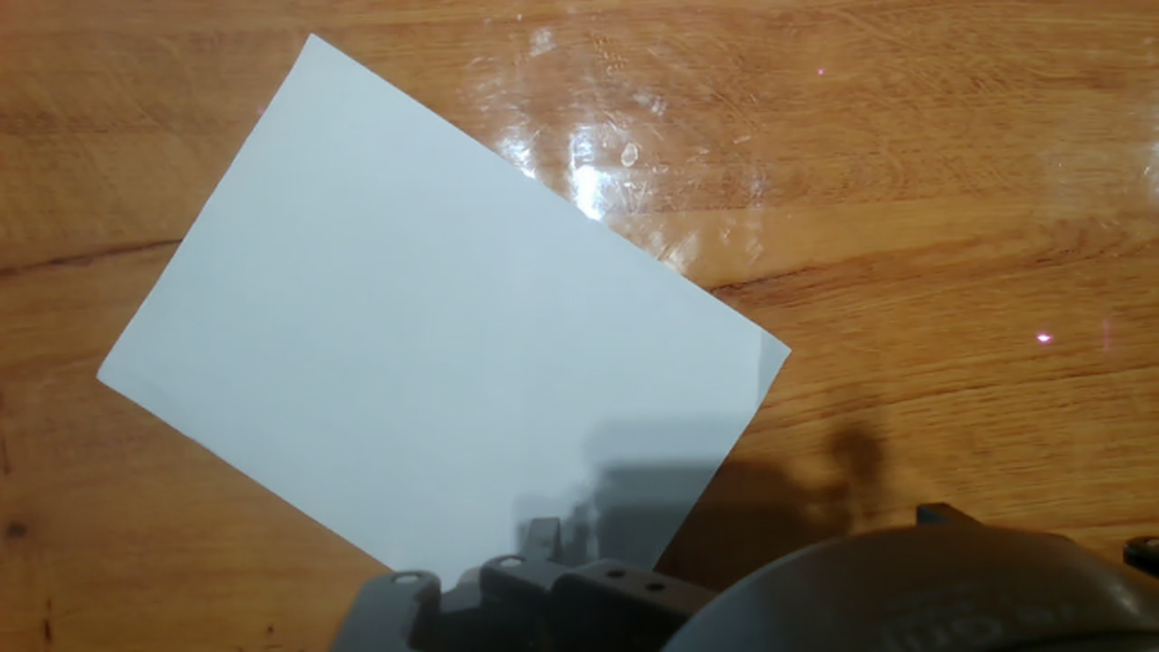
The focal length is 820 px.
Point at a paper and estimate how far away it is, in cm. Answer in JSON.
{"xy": [424, 350], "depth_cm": 42.8}
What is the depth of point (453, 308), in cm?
42.8
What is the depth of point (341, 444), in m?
0.430
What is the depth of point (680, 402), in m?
0.428
